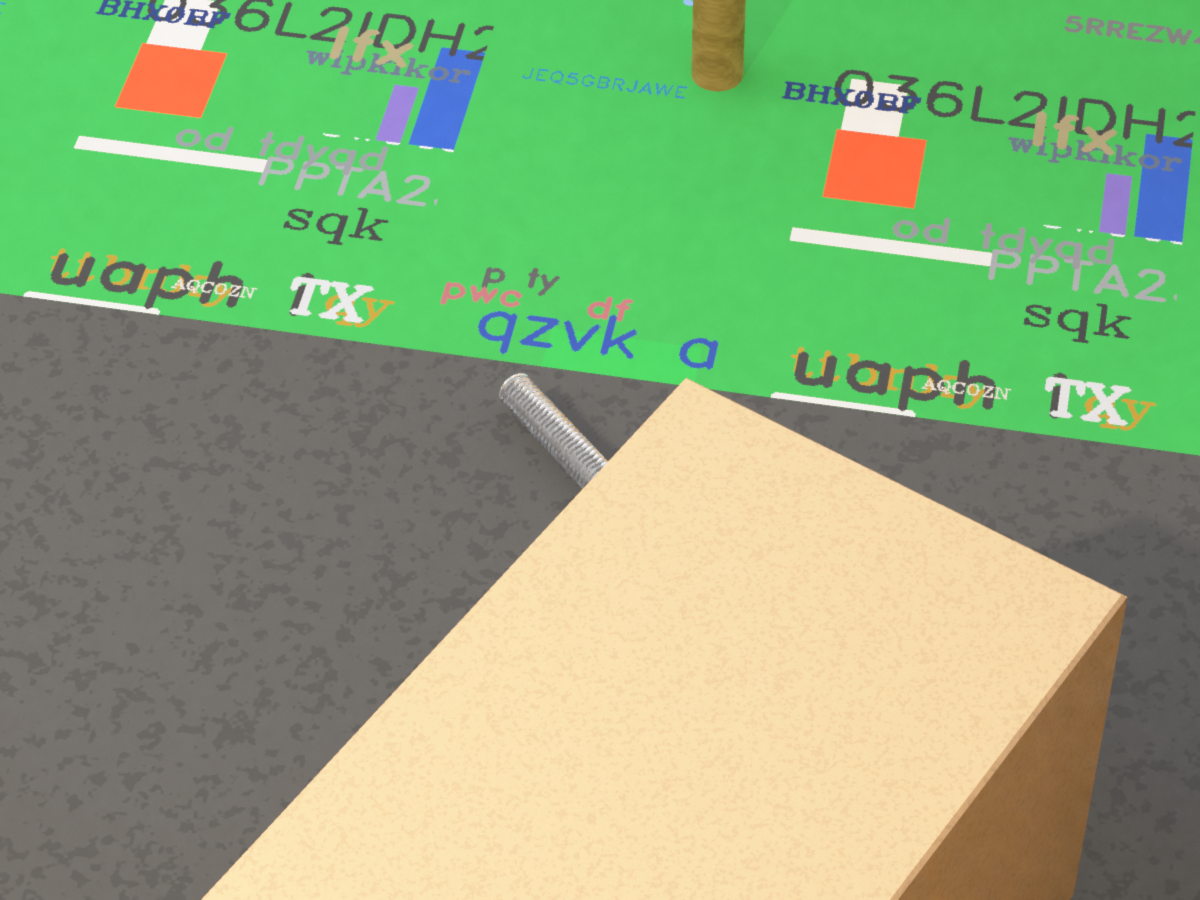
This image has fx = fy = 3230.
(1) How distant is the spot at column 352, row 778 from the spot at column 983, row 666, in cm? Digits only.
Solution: 10.4
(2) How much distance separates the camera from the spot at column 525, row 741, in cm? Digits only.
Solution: 51.9
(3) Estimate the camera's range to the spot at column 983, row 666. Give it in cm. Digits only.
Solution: 52.9
